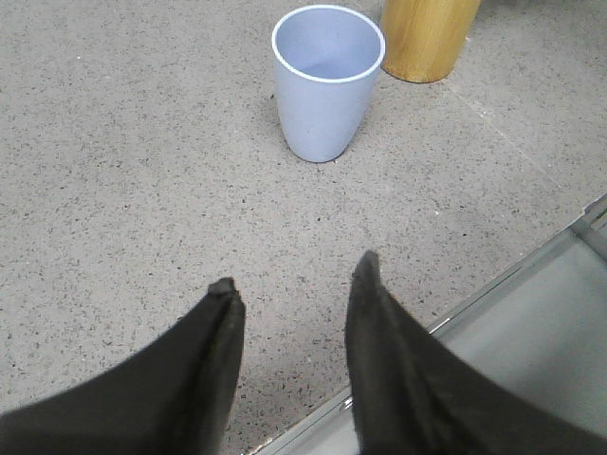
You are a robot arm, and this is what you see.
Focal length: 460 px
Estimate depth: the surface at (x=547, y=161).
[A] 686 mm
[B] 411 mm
[B]

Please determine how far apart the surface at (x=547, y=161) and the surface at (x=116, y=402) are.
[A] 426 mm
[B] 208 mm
[A]

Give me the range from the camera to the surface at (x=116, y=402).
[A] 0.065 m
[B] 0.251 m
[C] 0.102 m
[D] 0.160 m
[A]

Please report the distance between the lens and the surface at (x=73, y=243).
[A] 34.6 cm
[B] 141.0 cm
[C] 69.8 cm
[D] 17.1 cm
[A]

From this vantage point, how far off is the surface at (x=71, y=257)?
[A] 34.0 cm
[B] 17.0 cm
[A]

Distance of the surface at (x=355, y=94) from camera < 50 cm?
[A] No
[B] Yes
[B]

